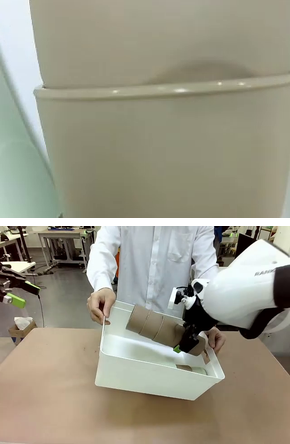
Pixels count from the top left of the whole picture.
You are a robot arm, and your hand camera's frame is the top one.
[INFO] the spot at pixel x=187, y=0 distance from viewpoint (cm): 5.2
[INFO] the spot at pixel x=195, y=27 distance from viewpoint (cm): 5.3
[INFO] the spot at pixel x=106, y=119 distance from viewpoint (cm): 5.8
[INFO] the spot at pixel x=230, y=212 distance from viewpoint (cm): 6.3
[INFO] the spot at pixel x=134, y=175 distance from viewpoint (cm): 6.0
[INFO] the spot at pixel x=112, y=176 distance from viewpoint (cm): 6.1
